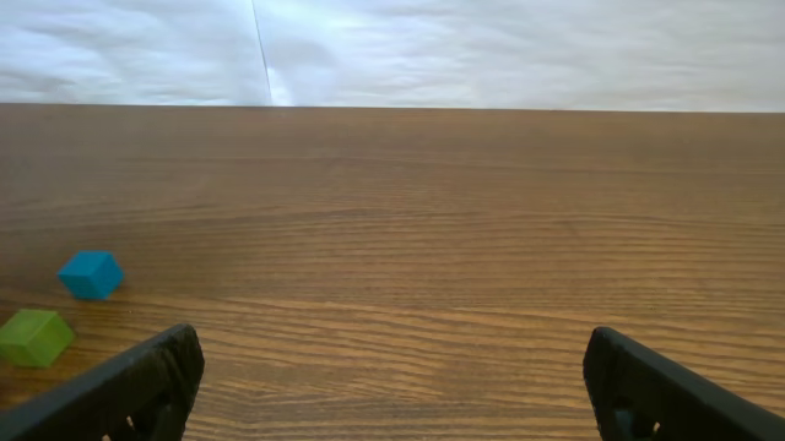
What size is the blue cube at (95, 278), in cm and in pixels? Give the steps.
Real size ≈ 4.0 cm
Edge pixels: (76, 255), (109, 294)
Size in pixels = √((109 − 76)² + (294 − 255)²) = 51 px
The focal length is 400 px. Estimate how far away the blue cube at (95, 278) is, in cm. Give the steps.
Distance from the camera = focal length × real size / size in pixels = 400 × 4.0 / 51 = 31.4 cm
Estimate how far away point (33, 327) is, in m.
0.25
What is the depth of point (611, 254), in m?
0.34
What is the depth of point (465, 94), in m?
0.58
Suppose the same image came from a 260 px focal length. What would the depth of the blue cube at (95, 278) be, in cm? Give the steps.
Distance from the camera = focal length × real size / size in pixels = 260 × 4.0 / 51 = 20.4 cm
